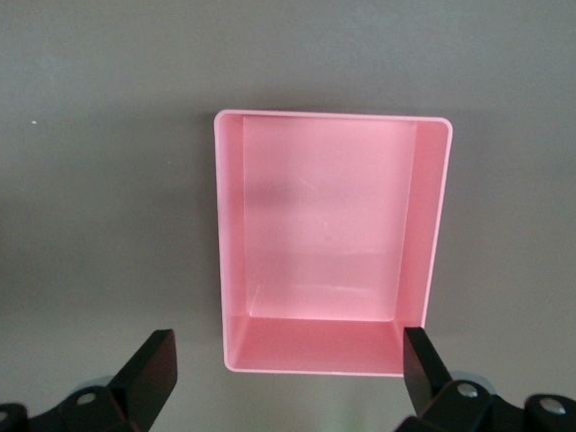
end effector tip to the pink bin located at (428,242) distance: 32 cm
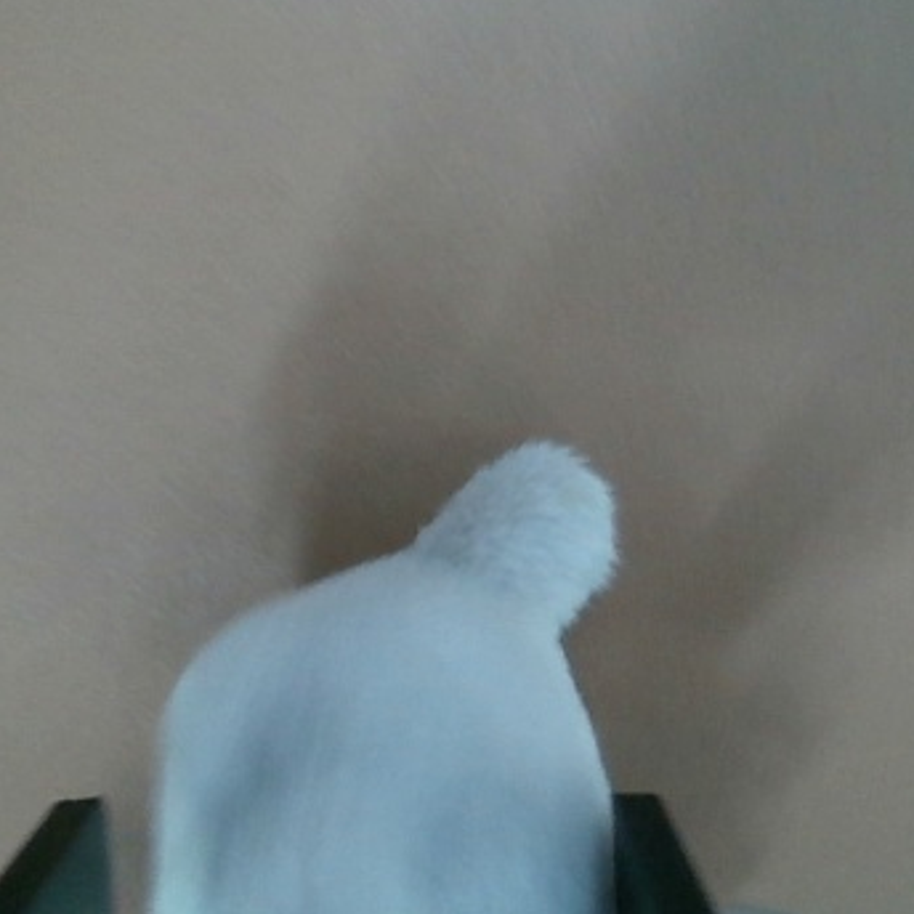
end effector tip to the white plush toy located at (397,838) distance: 3 cm
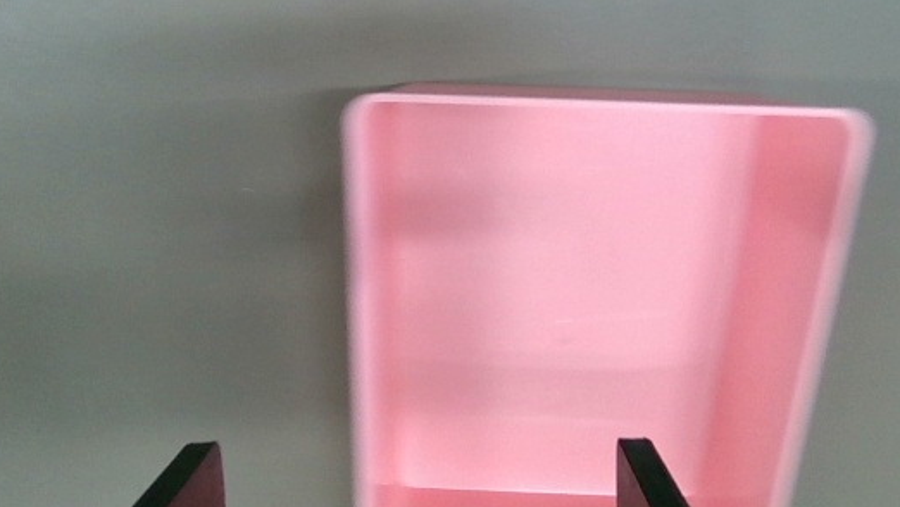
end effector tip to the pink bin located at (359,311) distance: 19 cm
